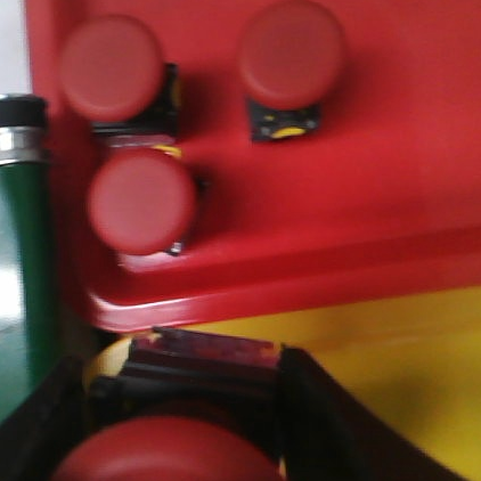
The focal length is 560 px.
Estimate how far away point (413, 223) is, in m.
0.260
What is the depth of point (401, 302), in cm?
23.3
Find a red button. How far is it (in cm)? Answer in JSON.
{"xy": [111, 60], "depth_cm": 20.0}
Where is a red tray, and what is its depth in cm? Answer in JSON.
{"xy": [415, 194], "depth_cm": 26.1}
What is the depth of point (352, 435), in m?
0.075
